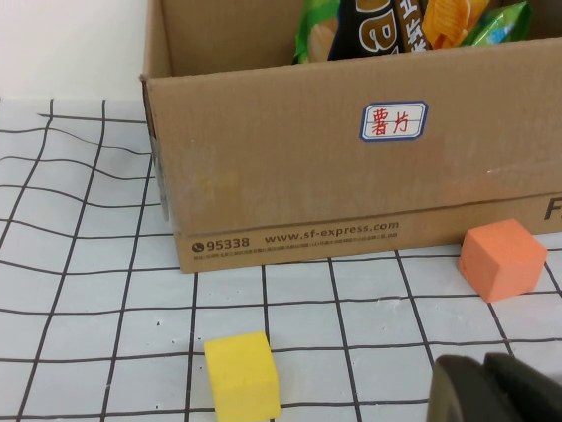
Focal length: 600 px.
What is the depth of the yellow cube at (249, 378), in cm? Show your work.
True size ~ 3.6 cm
Edge pixels: (211, 386), (276, 374)
Apparent size = sqrt((276 - 211)**2 + (386 - 374)**2) = 66 px
Depth = focal length * true size / apparent size = 600 * 3.6 / 66 = 32.7 cm
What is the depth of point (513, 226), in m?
0.398
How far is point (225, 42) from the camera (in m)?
0.529
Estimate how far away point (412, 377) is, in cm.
35.2
